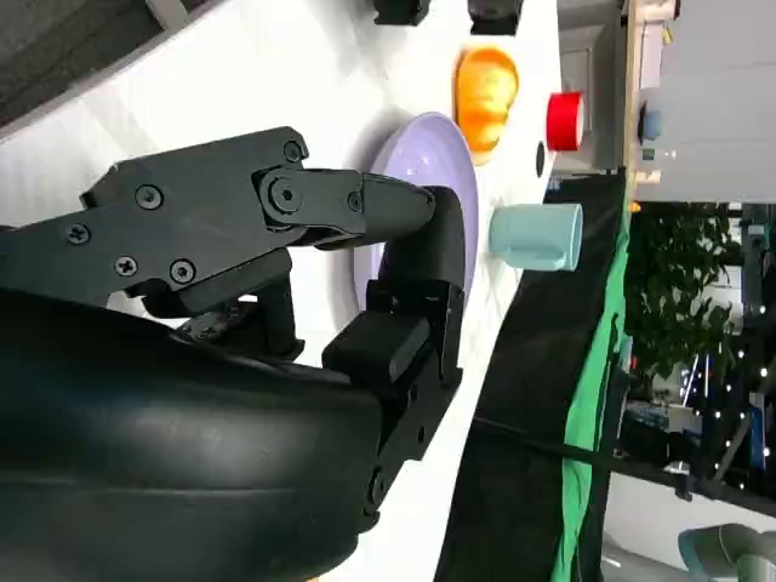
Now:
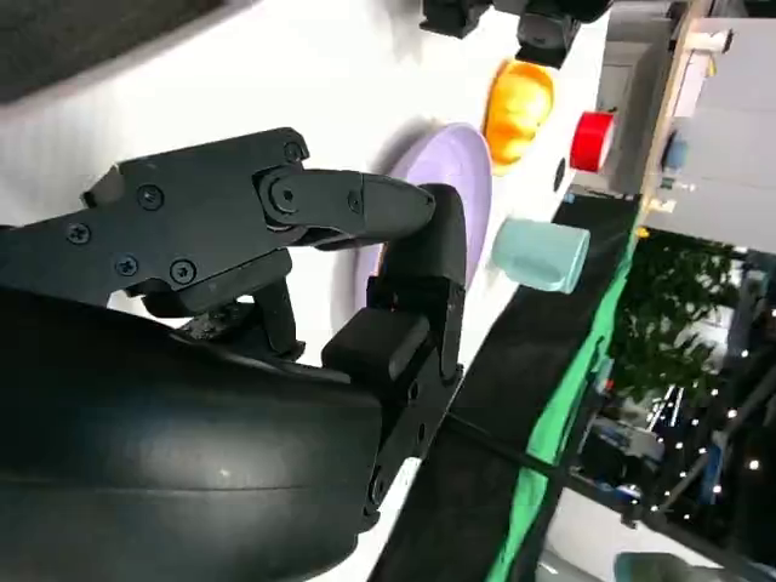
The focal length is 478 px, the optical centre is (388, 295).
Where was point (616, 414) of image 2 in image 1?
[647, 394]
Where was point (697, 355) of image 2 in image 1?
[715, 320]
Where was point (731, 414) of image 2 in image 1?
[763, 372]
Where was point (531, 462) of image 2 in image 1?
[572, 452]
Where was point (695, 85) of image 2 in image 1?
[654, 55]
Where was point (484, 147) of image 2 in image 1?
[459, 135]
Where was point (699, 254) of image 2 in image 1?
[694, 219]
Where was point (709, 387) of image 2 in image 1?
[735, 349]
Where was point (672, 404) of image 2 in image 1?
[701, 374]
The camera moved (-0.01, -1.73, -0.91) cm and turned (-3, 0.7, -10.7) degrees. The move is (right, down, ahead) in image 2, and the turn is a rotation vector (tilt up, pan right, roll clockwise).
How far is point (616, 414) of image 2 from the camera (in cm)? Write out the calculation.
Match in image 1: (647, 394)
Lens distortion: small
Corrected for the turn = (647, 394) rotated by (3, -0.7, 10.7) degrees = (616, 413)
Disparity in y = 413 - 414 = -1 px, too small to triangulate
Depth by eye ≈ 441.6 cm
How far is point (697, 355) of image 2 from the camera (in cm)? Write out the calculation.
Match in image 1: (715, 320)
Lens distortion: small
Corrected for the turn = (715, 320) rotated by (3, -0.7, 10.7) degrees = (697, 354)
Disparity in y = 354 - 355 = -1 px, too small to triangulate
Depth by eye ≈ 410.6 cm
